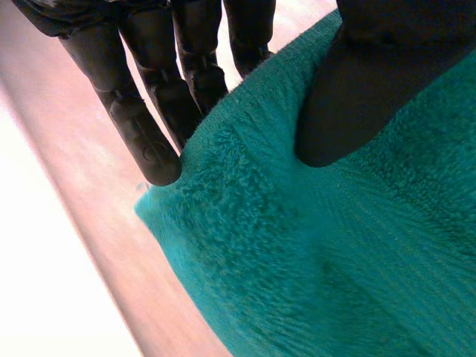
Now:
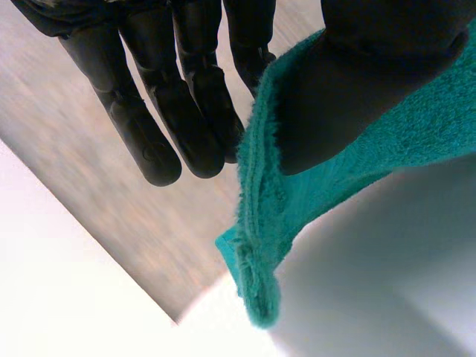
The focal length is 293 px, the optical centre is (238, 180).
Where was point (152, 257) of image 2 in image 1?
out of view
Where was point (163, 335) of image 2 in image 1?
out of view
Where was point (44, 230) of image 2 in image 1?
out of view
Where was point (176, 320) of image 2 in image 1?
out of view
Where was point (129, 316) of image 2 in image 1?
out of view
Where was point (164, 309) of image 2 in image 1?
out of view
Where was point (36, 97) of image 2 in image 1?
[162, 281]
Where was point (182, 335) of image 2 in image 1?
out of view
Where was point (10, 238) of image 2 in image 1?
out of view
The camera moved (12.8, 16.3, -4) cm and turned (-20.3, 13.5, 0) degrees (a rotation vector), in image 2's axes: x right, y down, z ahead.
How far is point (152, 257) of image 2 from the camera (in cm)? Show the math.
In image 1: out of view, so can't triangulate
Estimated depth ≈ 61.1 cm
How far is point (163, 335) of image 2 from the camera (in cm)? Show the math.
In image 1: out of view, so can't triangulate
Estimated depth ≈ 53.9 cm
